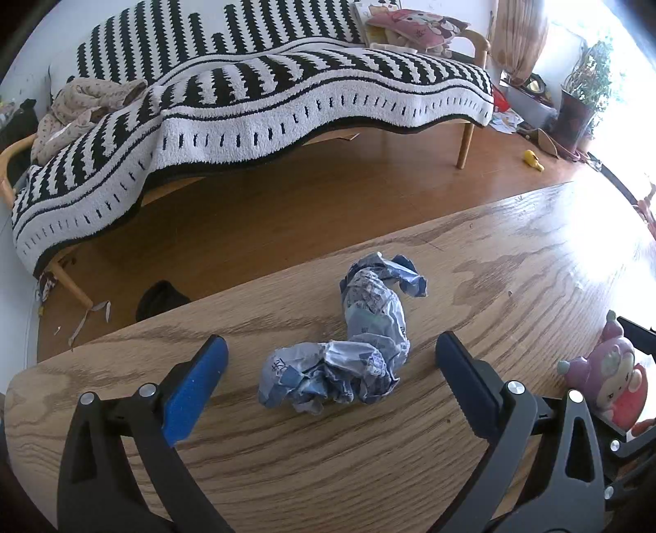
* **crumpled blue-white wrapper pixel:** 349,349
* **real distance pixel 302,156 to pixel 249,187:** 30 centimetres.
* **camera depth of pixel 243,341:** 12 centimetres.
